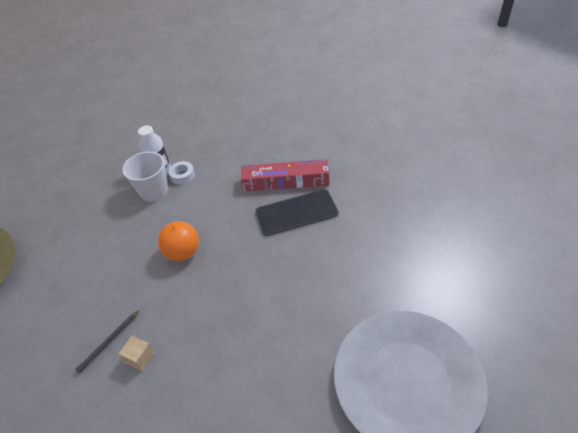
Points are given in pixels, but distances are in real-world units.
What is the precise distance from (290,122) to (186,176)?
293mm

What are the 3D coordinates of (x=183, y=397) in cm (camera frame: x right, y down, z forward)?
(-16.3, 27.8, 73.7)

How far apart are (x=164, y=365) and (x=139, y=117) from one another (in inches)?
26.99

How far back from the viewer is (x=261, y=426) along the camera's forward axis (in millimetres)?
701

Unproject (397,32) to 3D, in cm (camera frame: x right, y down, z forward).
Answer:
(31.6, -53.5, 139.3)

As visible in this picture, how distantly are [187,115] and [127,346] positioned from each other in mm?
641

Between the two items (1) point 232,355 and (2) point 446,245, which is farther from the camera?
(2) point 446,245

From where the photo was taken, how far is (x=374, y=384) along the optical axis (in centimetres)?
72.5

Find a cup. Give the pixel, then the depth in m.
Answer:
(144, 169), 1.027 m

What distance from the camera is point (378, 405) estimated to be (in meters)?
0.703

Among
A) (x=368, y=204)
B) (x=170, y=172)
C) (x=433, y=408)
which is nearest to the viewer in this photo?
(x=433, y=408)

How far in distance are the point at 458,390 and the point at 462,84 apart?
795 mm

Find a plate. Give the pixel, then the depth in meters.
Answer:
(410, 377), 0.728 meters

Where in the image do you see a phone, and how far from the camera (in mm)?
[296, 212], 956 mm

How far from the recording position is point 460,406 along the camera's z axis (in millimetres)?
689

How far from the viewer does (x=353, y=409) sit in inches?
27.14

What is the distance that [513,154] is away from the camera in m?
1.030

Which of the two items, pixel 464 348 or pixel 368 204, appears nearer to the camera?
pixel 464 348

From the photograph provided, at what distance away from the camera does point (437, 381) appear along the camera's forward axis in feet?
2.364

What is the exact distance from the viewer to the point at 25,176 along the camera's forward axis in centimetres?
109.9
